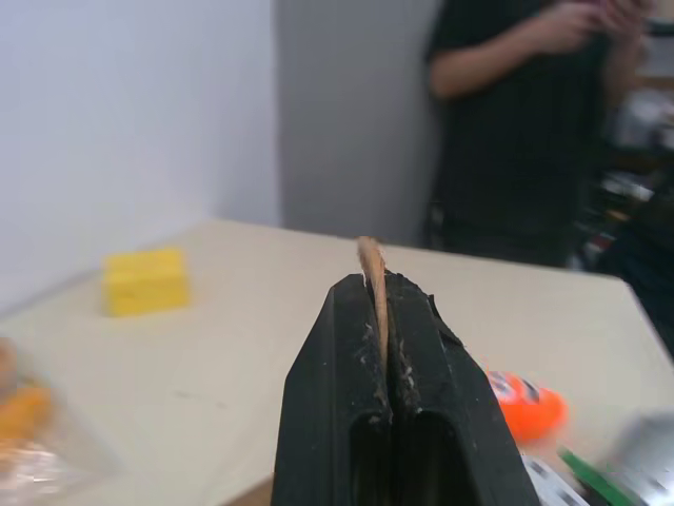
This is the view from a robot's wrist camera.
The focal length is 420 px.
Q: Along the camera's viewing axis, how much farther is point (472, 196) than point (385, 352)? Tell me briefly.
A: Around 85.5cm, I think.
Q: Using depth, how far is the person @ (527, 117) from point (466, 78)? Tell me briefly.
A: Approximately 15.1cm.
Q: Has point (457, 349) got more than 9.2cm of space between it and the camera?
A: No.
